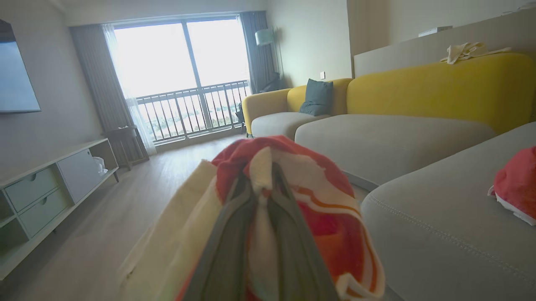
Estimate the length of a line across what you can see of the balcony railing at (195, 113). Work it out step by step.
Real size ~ 75.6 cm
Opposite edges: (192, 88), (199, 133)
Apparent size = sqrt((199 - 192)**2 + (133 - 88)**2) = 46 px
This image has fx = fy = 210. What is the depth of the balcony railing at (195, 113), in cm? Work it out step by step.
Distance from the camera = focal length * real size / apparent size = 210 * 75.6 / 46 = 345.1 cm
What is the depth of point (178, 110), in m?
3.393
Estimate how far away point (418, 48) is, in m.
1.406
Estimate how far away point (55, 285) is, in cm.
86.7
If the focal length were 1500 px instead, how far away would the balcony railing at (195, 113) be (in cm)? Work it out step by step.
Distance from the camera = focal length * real size / apparent size = 1500 * 75.6 / 46 = 2465.2 cm
